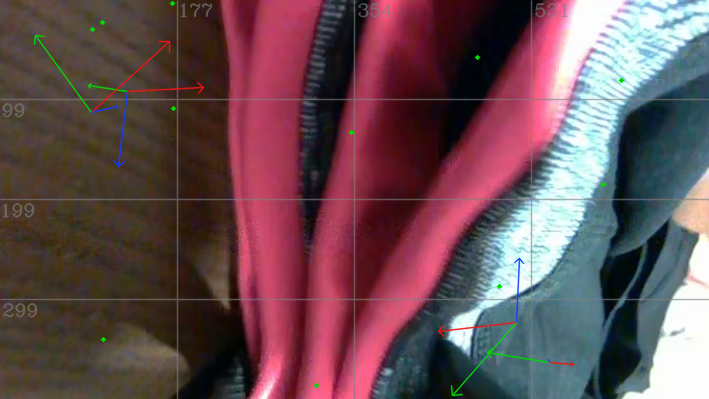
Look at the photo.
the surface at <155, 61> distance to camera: 6.4 cm
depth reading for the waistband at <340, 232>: 7.6 cm
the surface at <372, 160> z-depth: 7.5 cm
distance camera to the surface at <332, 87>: 7.0 cm
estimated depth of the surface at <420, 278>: 7.3 cm
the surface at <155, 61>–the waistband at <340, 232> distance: 3.8 cm
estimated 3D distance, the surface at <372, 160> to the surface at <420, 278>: 2.0 cm
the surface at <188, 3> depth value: 6.4 cm
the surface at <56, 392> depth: 6.9 cm
